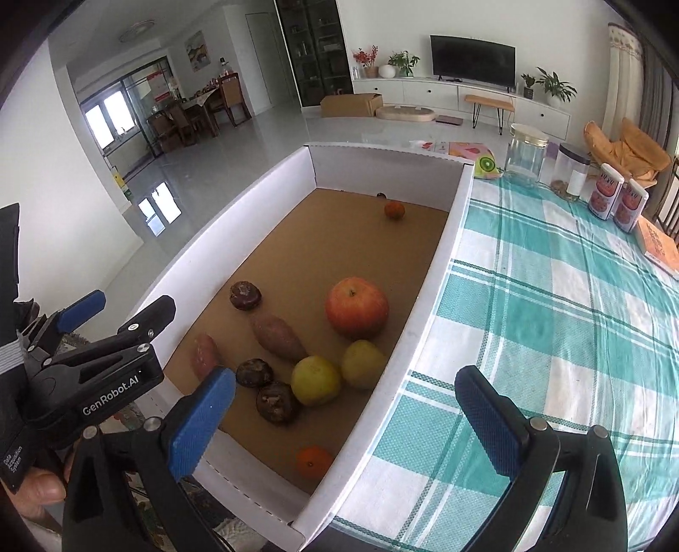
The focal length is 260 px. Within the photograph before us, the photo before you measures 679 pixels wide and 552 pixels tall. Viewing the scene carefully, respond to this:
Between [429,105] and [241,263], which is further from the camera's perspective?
[429,105]

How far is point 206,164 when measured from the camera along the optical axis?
238.4cm

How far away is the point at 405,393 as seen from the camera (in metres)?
0.250

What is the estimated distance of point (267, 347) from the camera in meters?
0.278

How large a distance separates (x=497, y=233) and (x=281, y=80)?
15.510 feet

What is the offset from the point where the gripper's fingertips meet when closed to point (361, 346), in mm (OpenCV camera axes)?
(16, 15, 113)

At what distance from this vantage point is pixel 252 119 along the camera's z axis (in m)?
3.228

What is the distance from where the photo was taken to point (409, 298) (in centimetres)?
31.4

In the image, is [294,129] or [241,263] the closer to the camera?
[241,263]

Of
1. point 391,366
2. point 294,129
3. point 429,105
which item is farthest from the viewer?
point 294,129

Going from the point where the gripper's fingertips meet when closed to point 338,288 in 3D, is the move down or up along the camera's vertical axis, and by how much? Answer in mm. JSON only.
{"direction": "up", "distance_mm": 41}

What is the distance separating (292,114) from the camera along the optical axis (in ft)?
9.618

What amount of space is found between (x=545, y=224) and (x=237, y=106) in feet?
14.699

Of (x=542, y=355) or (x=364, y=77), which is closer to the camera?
(x=542, y=355)

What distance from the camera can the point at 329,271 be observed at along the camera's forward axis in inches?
14.15

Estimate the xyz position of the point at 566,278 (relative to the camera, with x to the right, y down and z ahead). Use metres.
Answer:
(0.339, -0.020, 0.289)

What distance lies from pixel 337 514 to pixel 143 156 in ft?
18.571

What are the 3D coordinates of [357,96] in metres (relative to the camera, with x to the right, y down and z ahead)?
(0.148, -2.026, 2.157)

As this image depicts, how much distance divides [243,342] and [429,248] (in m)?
0.284

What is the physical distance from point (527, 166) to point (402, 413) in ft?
1.768

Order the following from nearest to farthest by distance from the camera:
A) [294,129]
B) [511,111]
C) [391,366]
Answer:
[391,366] → [511,111] → [294,129]

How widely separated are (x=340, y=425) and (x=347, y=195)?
39.0 cm

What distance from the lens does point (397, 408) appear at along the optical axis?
24.2 centimetres

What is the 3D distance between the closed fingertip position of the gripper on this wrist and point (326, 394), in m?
0.120

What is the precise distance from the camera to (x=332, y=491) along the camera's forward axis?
0.415 ft

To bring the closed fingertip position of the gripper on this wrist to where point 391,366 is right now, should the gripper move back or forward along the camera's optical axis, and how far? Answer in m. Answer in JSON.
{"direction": "forward", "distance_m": 0.042}

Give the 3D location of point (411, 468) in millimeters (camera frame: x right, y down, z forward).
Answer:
(65, 168, 203)
